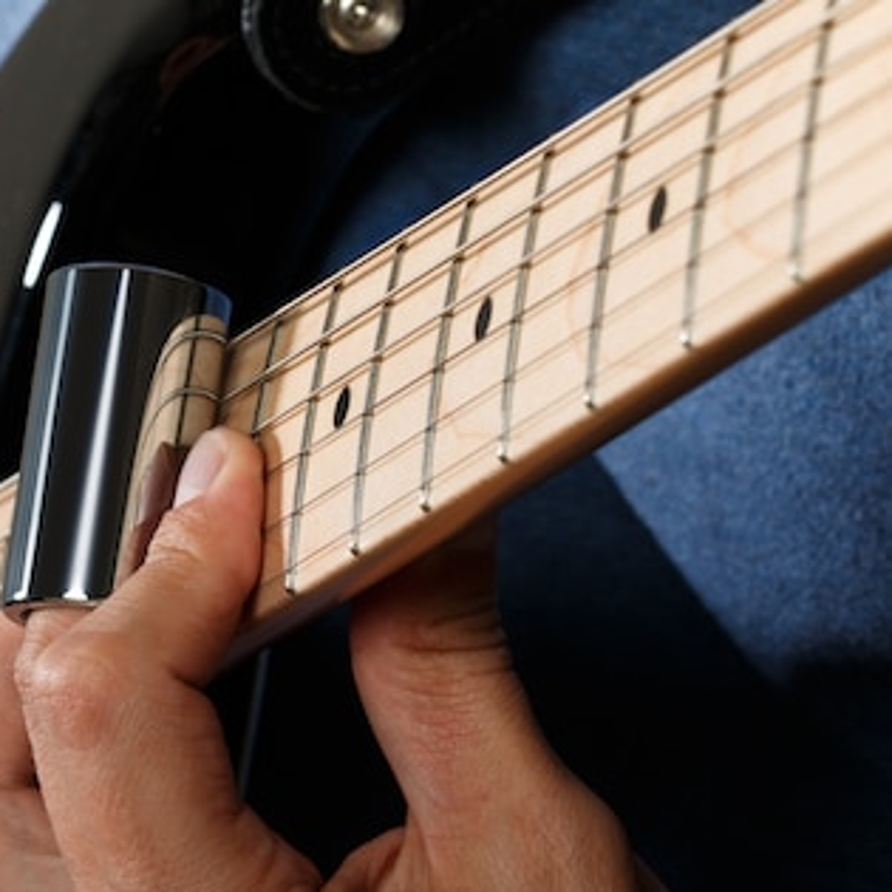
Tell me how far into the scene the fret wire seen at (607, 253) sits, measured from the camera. About 45.6 cm.
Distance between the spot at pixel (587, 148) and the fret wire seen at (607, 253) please About 2.1 cm.
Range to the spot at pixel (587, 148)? About 46.9 cm.
